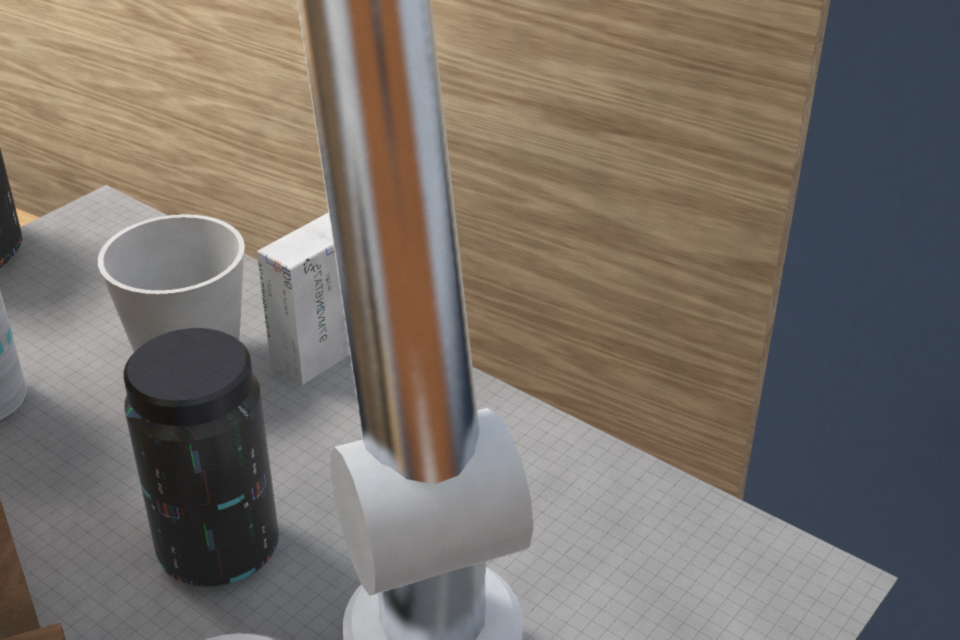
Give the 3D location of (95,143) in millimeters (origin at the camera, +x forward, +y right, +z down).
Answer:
(1273, -390, -179)

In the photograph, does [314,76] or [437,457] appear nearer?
[314,76]

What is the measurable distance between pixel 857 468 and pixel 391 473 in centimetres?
168.8

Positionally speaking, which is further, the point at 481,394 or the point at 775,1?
the point at 775,1

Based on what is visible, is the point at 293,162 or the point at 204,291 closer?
the point at 204,291

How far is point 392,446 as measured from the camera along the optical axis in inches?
19.18

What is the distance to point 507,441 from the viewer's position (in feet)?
1.657

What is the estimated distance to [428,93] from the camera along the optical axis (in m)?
0.446

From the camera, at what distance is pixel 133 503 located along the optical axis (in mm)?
668

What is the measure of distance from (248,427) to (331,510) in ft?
0.350

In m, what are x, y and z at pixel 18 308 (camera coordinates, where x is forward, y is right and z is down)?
(0.810, -0.297, -0.007)

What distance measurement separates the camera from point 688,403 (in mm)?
1041

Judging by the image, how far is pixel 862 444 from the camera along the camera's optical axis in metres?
2.086

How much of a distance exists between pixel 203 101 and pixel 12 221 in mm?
347

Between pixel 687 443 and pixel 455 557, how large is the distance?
1.950ft

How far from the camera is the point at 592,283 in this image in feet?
3.371

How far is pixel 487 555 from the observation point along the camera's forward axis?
50.8cm
